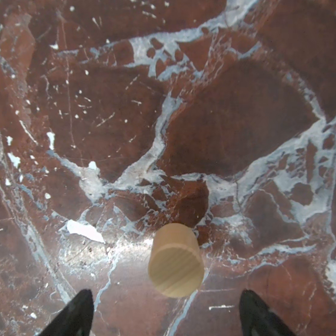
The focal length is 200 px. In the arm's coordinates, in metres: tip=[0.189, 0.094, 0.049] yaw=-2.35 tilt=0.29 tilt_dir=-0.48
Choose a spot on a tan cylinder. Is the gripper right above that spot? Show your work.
Tan cylinder: pixel (176, 261)
Where the gripper would land: (164, 278)
Offset right in the picture ~ 0.007 m
Offset up in the picture ~ 0.010 m
Picture right, in the arm's axes = (cos(yaw), sin(yaw)) = (cos(-2.35), sin(-2.35)) = (-0.703, -0.711)
Picture up, in the arm's axes = (-sin(yaw), cos(yaw)) = (0.711, -0.703)
Move = offset right * picture right + offset up * picture up = 0.007 * (-0.703, -0.711) + 0.010 * (0.711, -0.703) = (0.002, -0.012) m
Goal = tip + move = (0.189, 0.094) + (0.002, -0.012) = (0.191, 0.082) m
Distance to move = sqrt(0.002**2 + (-0.012)**2) = 0.012 m
Lined up (within 0.02 m)? 0.012 < 0.02, so yes
